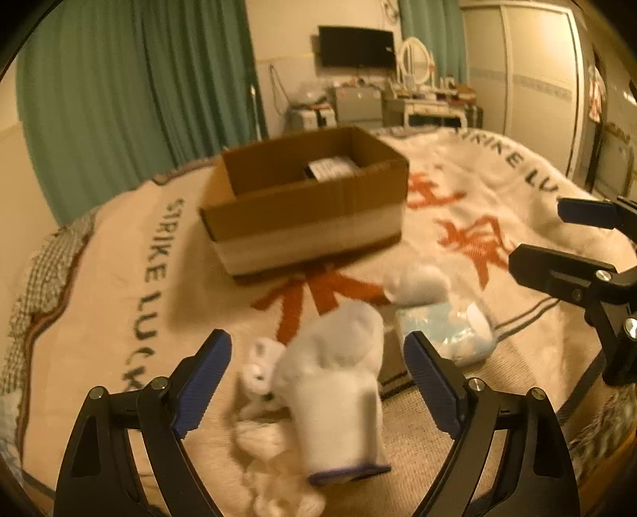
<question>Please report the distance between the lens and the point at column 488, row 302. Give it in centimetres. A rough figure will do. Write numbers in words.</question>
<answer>Nineteen centimetres.</answer>
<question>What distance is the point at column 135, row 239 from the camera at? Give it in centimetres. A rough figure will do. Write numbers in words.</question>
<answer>Thirty-six centimetres.</answer>
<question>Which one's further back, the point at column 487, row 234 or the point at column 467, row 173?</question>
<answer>The point at column 467, row 173.</answer>
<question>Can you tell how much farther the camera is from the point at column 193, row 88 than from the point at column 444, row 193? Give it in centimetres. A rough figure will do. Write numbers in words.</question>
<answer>One hundred eleven centimetres.</answer>
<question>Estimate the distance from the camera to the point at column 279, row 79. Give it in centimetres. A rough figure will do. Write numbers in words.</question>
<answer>One hundred sixty-three centimetres.</answer>
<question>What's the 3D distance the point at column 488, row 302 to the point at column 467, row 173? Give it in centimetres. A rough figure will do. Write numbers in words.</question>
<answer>Thirty-three centimetres.</answer>
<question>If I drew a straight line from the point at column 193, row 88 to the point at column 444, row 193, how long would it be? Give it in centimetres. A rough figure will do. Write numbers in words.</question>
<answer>Two hundred twenty-one centimetres.</answer>
